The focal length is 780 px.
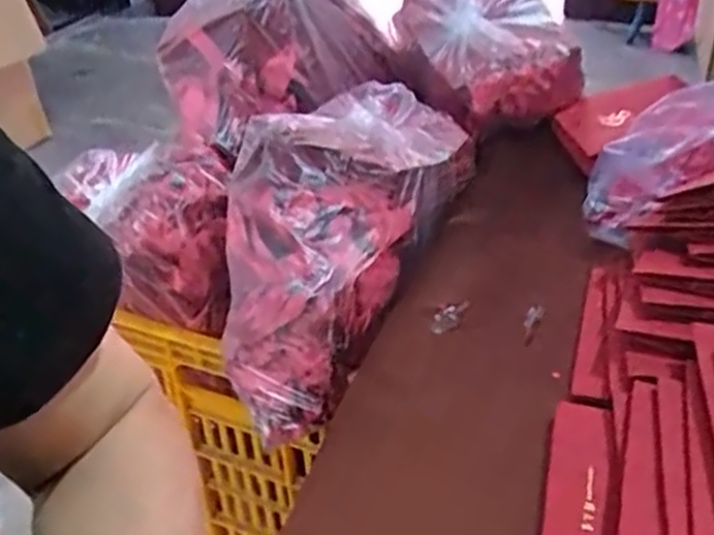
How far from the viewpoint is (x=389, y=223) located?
60.9 cm

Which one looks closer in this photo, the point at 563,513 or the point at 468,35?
the point at 563,513

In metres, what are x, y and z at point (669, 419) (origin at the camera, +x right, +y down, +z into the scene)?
(0.169, 0.083, 0.415)

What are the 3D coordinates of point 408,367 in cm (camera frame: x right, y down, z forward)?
(3.7, 7.1, 55.4)

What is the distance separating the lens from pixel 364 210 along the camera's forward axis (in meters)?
0.615

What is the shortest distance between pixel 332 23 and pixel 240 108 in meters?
0.133

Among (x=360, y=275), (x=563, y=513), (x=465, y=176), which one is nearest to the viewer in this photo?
(x=563, y=513)

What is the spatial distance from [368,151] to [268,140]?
0.081 metres

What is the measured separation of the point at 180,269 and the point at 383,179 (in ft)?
0.741

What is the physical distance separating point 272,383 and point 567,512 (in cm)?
30.3

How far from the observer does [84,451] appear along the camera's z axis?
29.4cm

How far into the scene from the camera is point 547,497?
1.366 ft

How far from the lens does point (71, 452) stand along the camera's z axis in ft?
0.960

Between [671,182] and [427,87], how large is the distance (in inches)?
11.41

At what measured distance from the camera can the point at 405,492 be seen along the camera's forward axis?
0.467 m

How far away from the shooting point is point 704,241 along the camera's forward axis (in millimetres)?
501

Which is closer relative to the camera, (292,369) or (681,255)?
(681,255)

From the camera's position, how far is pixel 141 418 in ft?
1.030

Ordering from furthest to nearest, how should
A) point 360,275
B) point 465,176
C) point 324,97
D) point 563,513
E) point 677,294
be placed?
point 324,97
point 465,176
point 360,275
point 677,294
point 563,513

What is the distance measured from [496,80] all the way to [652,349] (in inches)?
14.10

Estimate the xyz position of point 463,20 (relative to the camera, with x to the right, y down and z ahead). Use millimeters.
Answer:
(109, -254, 802)

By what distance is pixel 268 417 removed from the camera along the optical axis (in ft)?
2.158

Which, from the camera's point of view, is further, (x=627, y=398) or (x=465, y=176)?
(x=465, y=176)
